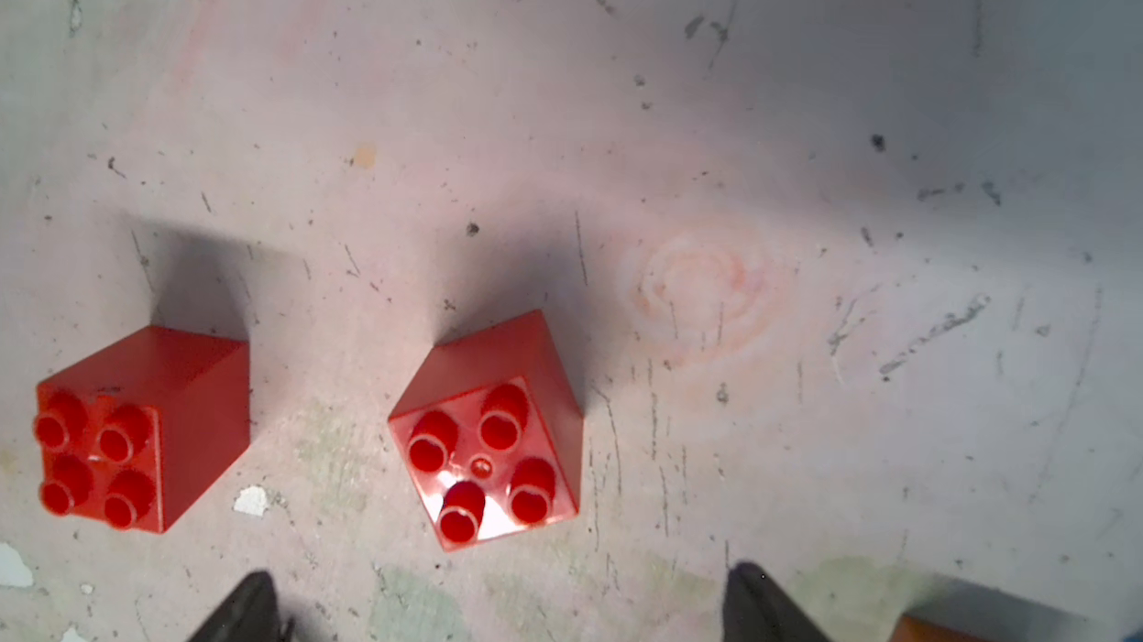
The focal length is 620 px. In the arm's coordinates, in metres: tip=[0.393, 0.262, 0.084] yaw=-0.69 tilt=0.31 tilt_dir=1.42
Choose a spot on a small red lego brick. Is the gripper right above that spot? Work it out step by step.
Small red lego brick: at (488, 418)
Spot straight below the gripper: (517, 469)
Offset right in the image ~ -0.006 m
Offset up in the image ~ 0.009 m
Image right, in the arm's axes = (cos(yaw), sin(yaw)) = (cos(-0.69), sin(-0.69)) = (0.771, -0.637)
Image up, in the arm's axes = (-sin(yaw), cos(yaw)) = (0.637, 0.771)
Move = offset right * image right + offset up * image up = -0.006 * (0.771, -0.637) + 0.009 * (0.637, 0.771) = (0.001, 0.011) m
Target = tip + move = (0.393, 0.262) + (0.001, 0.011) = (0.394, 0.273) m
Distance to move = sqrt(0.001**2 + 0.011**2) = 0.011 m
Lined up (within 0.02 m)? 0.011 < 0.02, so yes
